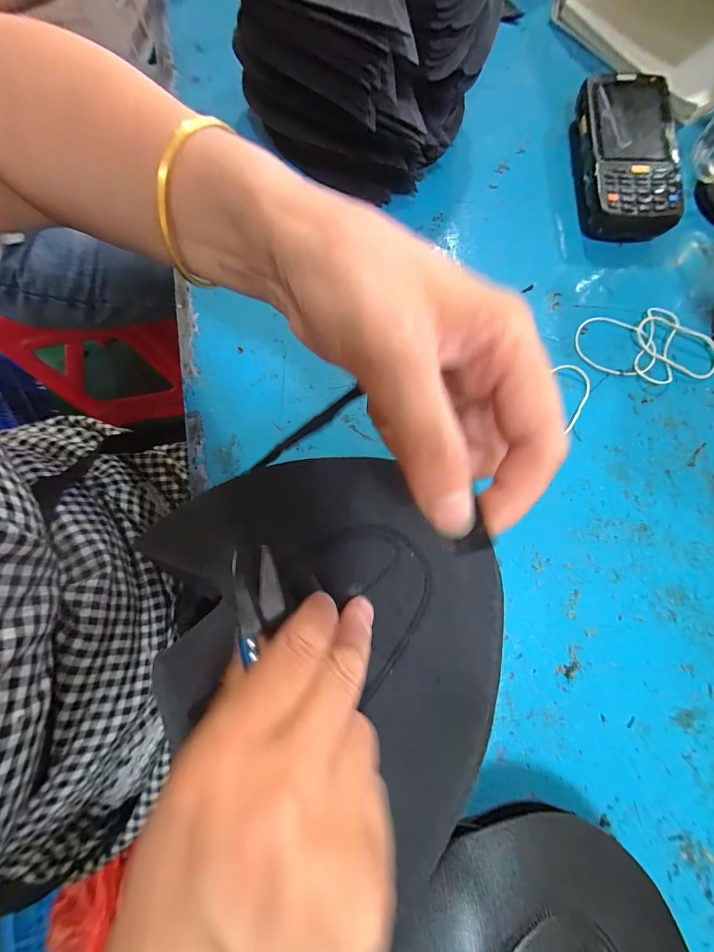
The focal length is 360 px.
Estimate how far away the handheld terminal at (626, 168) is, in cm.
30.3
